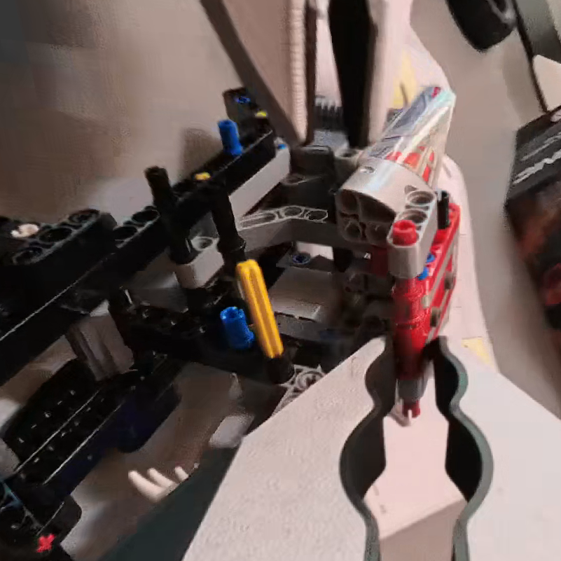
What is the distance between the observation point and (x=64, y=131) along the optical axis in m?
0.206

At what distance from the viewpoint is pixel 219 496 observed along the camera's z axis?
3.33 inches

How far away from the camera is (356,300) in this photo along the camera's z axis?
5.90 inches

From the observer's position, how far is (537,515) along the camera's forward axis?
7.0 cm

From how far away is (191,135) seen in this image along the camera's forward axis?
9.30 inches

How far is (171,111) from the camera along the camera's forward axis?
235 mm

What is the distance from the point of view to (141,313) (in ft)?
0.493
